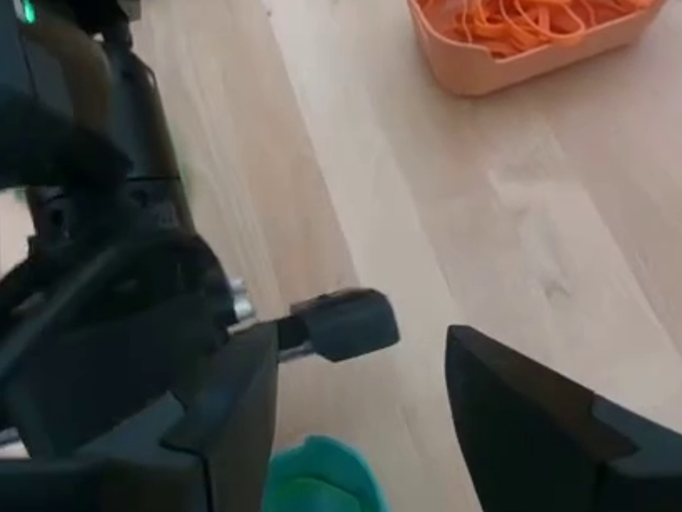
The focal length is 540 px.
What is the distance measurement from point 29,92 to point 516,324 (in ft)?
0.826

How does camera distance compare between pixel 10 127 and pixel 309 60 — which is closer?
pixel 10 127

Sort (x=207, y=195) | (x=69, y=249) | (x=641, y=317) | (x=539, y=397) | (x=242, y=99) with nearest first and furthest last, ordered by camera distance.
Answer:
(x=539, y=397), (x=69, y=249), (x=641, y=317), (x=207, y=195), (x=242, y=99)

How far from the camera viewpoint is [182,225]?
0.641ft

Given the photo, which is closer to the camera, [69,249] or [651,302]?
[69,249]

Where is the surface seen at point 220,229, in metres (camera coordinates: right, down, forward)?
(-0.078, -0.017, 0.348)

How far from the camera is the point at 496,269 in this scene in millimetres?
308

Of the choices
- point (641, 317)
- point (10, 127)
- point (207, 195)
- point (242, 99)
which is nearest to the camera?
point (10, 127)

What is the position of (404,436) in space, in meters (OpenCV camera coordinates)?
(0.032, 0.094, 0.283)

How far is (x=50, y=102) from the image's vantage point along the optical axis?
12.8 centimetres

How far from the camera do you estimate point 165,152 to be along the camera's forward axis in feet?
0.664

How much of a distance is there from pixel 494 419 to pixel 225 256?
274mm

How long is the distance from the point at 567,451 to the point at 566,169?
0.287 meters

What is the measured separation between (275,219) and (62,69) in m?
0.213

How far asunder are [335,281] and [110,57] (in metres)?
0.175

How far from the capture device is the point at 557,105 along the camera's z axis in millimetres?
339

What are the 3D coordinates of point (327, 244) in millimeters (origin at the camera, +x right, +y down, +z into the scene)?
(-9, -7, 331)

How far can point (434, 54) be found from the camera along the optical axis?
32.6 centimetres

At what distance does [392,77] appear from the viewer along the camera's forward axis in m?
0.369

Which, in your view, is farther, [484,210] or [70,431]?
[484,210]

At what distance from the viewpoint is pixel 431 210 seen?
32.8 centimetres

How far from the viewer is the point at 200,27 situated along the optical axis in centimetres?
41.9

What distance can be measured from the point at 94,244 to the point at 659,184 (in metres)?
0.295
